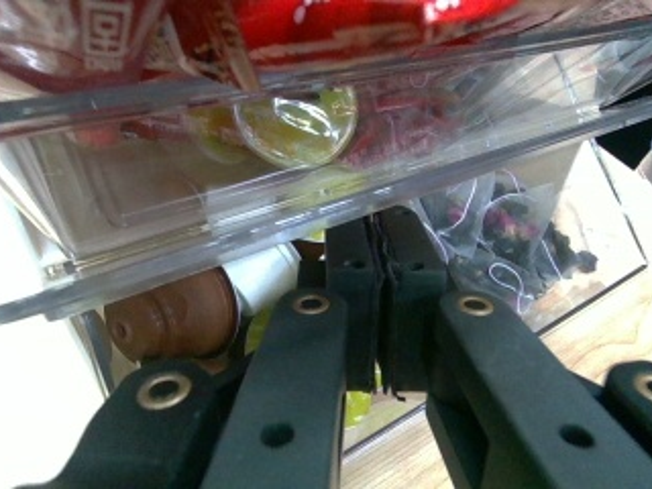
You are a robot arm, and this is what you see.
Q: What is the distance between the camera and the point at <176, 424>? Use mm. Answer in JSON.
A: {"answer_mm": 54}
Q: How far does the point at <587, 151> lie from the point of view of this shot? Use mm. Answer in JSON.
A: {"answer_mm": 246}
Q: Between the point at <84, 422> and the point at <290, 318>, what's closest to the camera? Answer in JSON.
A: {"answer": "point at <290, 318>"}
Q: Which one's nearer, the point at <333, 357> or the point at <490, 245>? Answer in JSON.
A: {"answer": "point at <333, 357>"}
